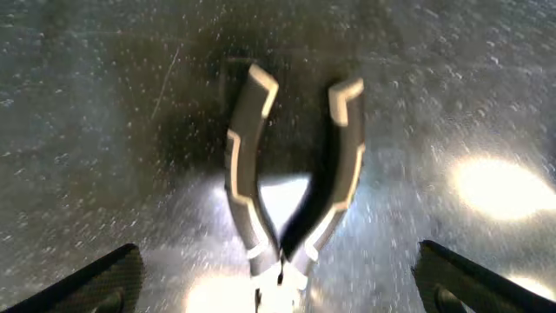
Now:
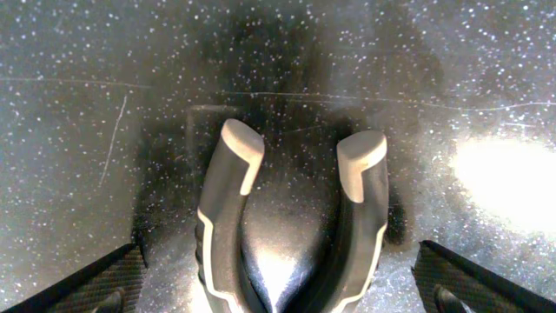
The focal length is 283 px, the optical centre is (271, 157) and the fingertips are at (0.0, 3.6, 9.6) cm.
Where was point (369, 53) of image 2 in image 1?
[351, 23]
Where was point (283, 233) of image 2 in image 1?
[287, 161]
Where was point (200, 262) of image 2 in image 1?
[228, 172]
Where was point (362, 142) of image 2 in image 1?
[346, 83]
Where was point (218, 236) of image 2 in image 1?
[244, 148]
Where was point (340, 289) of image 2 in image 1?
[331, 196]
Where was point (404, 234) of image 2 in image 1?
[378, 165]
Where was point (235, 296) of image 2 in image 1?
[254, 201]
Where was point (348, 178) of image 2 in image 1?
[337, 106]
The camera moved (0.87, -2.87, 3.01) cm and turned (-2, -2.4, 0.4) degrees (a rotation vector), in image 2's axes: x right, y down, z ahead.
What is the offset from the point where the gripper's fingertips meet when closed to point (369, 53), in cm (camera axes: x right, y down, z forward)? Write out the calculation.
Same point in image 1: (351, 23)
Lens distortion: small
Without the rotation = (351, 23) rotated by (2, 2.4, -0.4) degrees = (364, 8)
Shift in y = 8 − 53 = -45 px
Pixels from centre = 8 − 157 = -149 px
Depth = (focal length × move down − pixels from centre × move ahead) ÷ shift = (283 × (-2.87) − (-149) × 3.01) ÷ (-45) = (-812.21 − (-448.49)) ÷ (-45) = -363.72 ÷ (-45) = 8.1 cm
Right of the camera = (x − centre x) × depth ÷ focal length = (369 − 271) × 8.1 ÷ 283 = 2.8 cm
Down from the camera = (y − centre y) × depth ÷ focal length = (53 − 157) × 8.1 ÷ 283 = -3.0 cm
From the fingertips = (right, down, depth) − fingertips = (2.8, -3.0, 8.1) − (0.0, 3.6, 9.6) = (2.8, -6.6, -1.5) cm
Between the fingers? no
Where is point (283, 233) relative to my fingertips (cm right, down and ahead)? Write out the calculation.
Same point in image 1: (287, 161)
Lens distortion: small
Without the rotation = (287, 161) rotated by (2, 2.4, -0.4) degrees = (299, 151)
Shift in y = 151 − 233 = -82 px
Pixels from centre = 151 − 157 = -6 px
Depth = (focal length × move down − pixels from centre × move ahead) ÷ shift = (283 × (-2.87) − (-6) × 3.01) ÷ (-82) = (-812.21 − (-18.06)) ÷ (-82) = -794.15 ÷ (-82) = 9.7 cm
Right of the camera = (x − centre x) × depth ÷ focal length = (283 − 271) × 9.7 ÷ 283 = 0.4 cm
Down from the camera = (y − centre y) × depth ÷ focal length = (233 − 157) × 9.7 ÷ 283 = 2.6 cm
From the fingertips = (right, down, depth) − fingertips = (0.4, 2.6, 9.7) − (0.0, 3.6, 9.6) = (0.4, -1.0, 0.1) cm
Between the fingers? yes
